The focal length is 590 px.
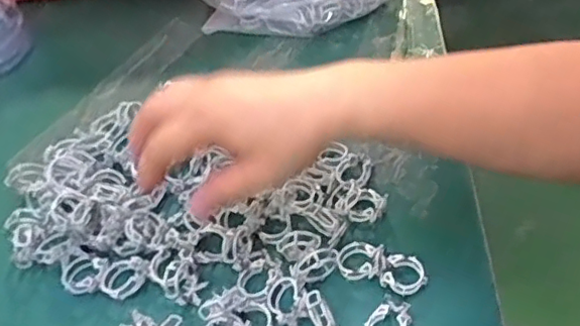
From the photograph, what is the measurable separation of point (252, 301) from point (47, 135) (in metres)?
0.26

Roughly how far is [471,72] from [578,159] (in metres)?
0.09

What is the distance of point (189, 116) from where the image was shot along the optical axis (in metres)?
0.34

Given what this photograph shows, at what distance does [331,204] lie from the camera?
43.8 cm

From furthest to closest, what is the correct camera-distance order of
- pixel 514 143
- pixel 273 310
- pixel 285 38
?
pixel 285 38, pixel 273 310, pixel 514 143

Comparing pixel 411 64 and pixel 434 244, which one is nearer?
pixel 411 64

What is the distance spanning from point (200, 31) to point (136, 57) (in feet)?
0.21

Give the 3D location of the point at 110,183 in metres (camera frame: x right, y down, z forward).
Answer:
(-0.130, 0.014, 0.477)

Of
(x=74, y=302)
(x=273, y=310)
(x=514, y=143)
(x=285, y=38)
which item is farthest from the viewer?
(x=285, y=38)

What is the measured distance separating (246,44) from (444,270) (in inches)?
12.60

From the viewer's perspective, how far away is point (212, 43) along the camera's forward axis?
0.61m

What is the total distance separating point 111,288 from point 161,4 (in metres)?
0.35

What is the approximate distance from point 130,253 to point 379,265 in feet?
0.57

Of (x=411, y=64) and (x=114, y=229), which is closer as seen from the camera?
(x=411, y=64)

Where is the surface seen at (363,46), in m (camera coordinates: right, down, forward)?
(0.072, -0.113, 0.563)

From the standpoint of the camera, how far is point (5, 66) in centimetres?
62.9

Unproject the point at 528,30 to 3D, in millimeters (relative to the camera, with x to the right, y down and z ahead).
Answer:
(749, -418, 1736)

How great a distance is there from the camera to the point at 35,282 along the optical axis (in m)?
0.45

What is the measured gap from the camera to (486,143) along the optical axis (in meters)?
0.34

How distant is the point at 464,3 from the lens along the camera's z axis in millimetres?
1795

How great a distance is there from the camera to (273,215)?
1.433ft

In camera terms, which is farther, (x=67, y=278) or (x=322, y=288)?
(x=67, y=278)

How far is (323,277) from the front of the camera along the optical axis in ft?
1.31
